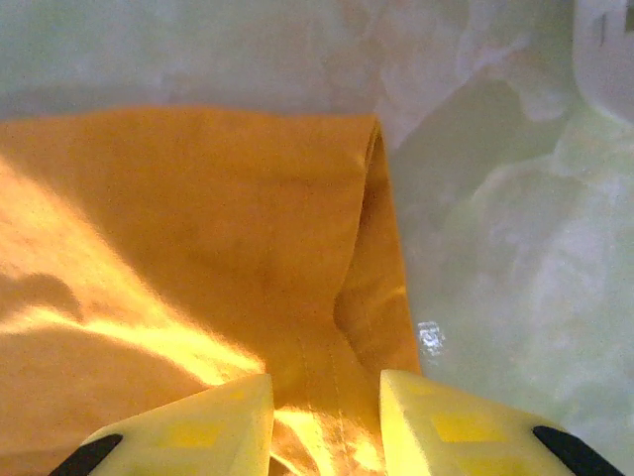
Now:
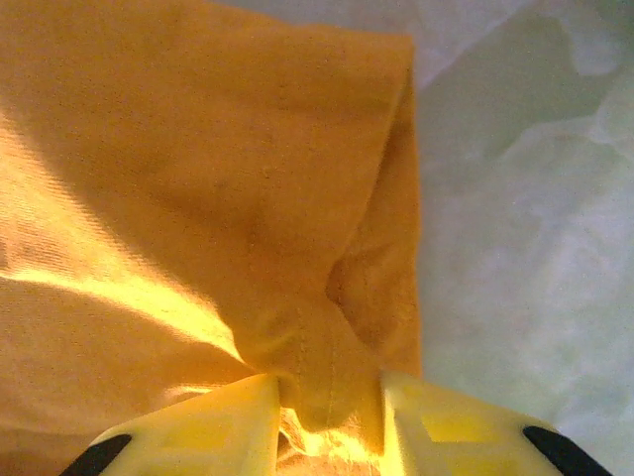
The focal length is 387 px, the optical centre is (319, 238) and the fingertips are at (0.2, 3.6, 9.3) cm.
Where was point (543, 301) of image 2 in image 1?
[531, 317]
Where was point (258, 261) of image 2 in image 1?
[272, 303]
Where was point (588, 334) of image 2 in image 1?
[581, 344]
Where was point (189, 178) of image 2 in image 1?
[214, 242]
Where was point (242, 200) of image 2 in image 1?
[255, 255]
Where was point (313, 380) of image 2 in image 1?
[321, 401]
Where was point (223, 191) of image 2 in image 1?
[240, 250]
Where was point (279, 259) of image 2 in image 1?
[289, 299]
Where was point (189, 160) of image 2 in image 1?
[213, 227]
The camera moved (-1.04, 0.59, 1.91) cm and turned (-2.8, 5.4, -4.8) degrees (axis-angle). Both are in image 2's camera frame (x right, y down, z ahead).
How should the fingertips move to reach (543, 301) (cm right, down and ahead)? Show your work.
Match in image 1: (531, 317)
Lens distortion: small
With the camera's turn undone = (531, 317) rotated by (2.8, -5.4, 4.8) degrees = (478, 309)
Shift in x = 478 - 543 = -65 px
Pixels from centre = 478 - 319 = 159 px
Depth = (focal length · move right - pixels from centre · move ahead) / shift = (387 · (-1.04) - 159 · 1.91) / (-65) = (-402.48 - 303.69) / (-65) = -706.17 / (-65) = 10.9 cm
Right of the camera = (x - centre x) · depth / focal length = (543 - 319) · 10.9 / 387 = 6.3 cm
Down from the camera = (y - centre y) · depth / focal length = (301 - 238) · 10.9 / 387 = 1.8 cm
Offset = (right, down, depth) - fingertips = (6.3, 1.8, 10.9) - (0.2, 3.6, 9.3) = (6.1, -1.8, 1.6) cm
Is that point where the fingertips would close? no
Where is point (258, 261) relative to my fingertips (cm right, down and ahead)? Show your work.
Match in image 1: (272, 303)
Lens distortion: small
With the camera's turn undone = (272, 303) rotated by (2.8, -5.4, 4.8) degrees = (230, 279)
Shift in x = 230 - 258 = -28 px
Pixels from centre = 230 - 319 = -89 px
Depth = (focal length · move right - pixels from centre · move ahead) / shift = (387 · (-1.04) - (-89) · 1.91) / (-28) = (-402.48 - (-169.99)) / (-28) = -232.49 / (-28) = 8.3 cm
Right of the camera = (x - centre x) · depth / focal length = (258 - 319) · 8.3 / 387 = -1.3 cm
Down from the camera = (y - centre y) · depth / focal length = (261 - 238) · 8.3 / 387 = 0.5 cm
Offset = (right, down, depth) - fingertips = (-1.3, 0.5, 8.3) - (0.2, 3.6, 9.3) = (-1.5, -3.1, -1.0) cm
Is that point where the fingertips would close? no
